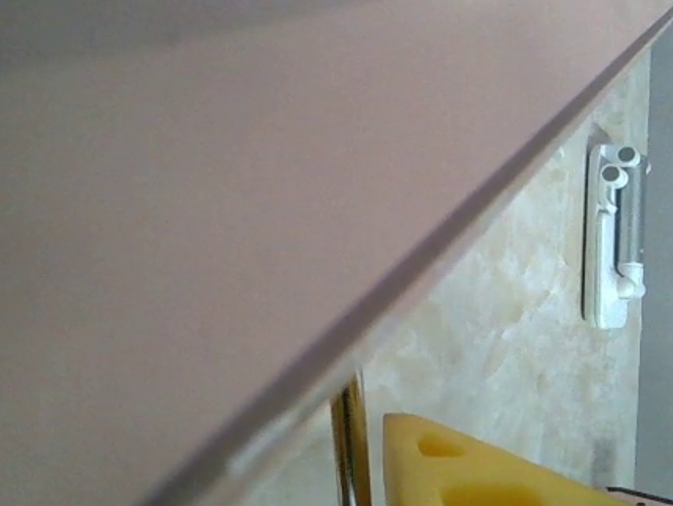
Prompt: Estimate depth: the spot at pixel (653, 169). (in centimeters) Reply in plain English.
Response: It's about 60 centimeters away.

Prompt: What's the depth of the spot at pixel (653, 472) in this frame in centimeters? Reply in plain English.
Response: That's 57 centimeters.

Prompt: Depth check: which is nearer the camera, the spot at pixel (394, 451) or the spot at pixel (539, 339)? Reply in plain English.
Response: The spot at pixel (394, 451), I think.

